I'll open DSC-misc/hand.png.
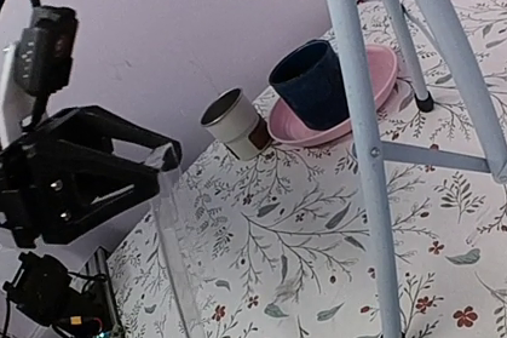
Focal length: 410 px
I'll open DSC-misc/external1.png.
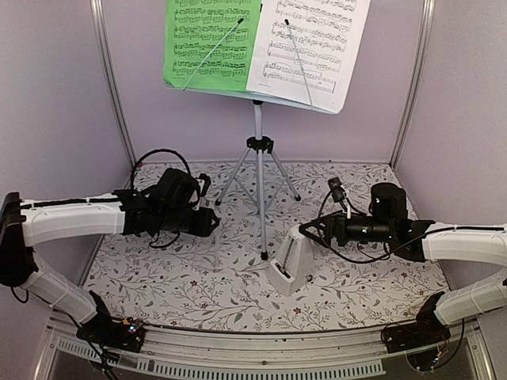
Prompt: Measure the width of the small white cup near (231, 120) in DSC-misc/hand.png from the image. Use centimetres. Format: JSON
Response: {"value_cm": 6.7}

